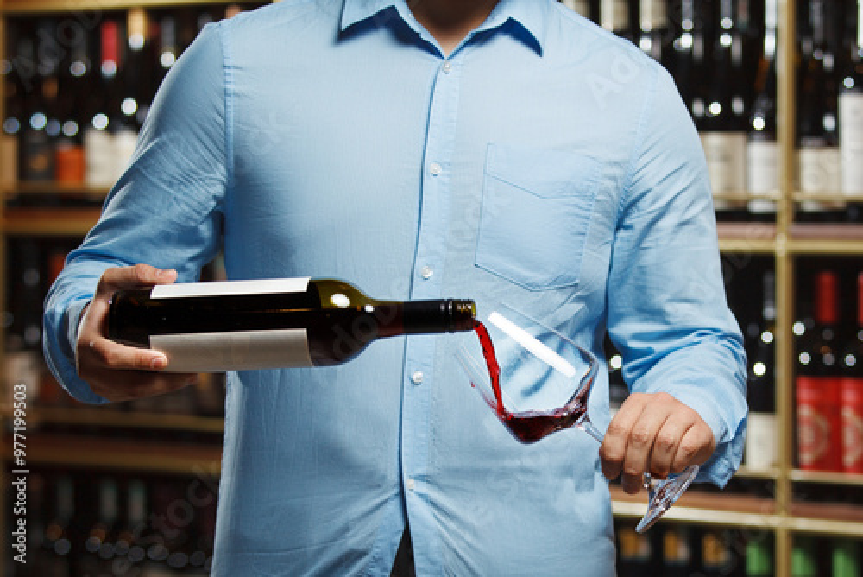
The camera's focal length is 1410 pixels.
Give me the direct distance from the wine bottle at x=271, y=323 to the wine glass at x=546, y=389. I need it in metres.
0.25m.
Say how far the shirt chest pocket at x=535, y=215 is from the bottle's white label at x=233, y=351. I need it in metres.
0.37m.
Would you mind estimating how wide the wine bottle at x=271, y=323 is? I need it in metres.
0.07m.
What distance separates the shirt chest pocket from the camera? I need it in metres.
1.39m.
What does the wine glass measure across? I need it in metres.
0.10m.
